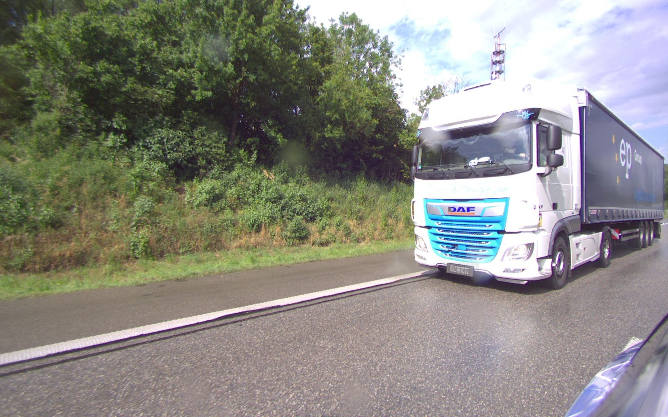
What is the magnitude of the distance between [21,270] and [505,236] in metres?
10.4

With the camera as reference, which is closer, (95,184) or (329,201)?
(95,184)

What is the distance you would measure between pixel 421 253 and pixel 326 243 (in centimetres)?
681

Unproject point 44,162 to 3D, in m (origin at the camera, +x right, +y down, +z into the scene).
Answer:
(-8.71, -1.23, 10.55)

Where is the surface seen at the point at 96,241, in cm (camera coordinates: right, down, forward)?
(-624, 95, 926)

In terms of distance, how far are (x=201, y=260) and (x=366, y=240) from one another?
7551 millimetres

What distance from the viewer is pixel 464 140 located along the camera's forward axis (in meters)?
6.98

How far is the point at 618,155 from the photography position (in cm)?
919

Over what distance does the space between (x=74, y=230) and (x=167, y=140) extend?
518 cm

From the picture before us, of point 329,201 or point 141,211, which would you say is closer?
point 141,211

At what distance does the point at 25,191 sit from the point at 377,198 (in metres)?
14.7

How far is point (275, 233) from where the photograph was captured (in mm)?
12758

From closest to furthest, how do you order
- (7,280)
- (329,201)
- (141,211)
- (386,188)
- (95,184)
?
(7,280) < (141,211) < (95,184) < (329,201) < (386,188)

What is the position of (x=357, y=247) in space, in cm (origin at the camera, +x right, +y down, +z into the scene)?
(99, 147, 1236)

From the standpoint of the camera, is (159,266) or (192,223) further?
(192,223)

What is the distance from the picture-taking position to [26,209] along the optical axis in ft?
29.2

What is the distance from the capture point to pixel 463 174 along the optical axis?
6605mm

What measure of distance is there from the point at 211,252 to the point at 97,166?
184 inches

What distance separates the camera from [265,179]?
14675 mm

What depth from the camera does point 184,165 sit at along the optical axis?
14440mm

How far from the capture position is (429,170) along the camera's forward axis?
7270mm

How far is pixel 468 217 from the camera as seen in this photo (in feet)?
21.5

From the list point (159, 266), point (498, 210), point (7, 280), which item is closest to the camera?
point (498, 210)
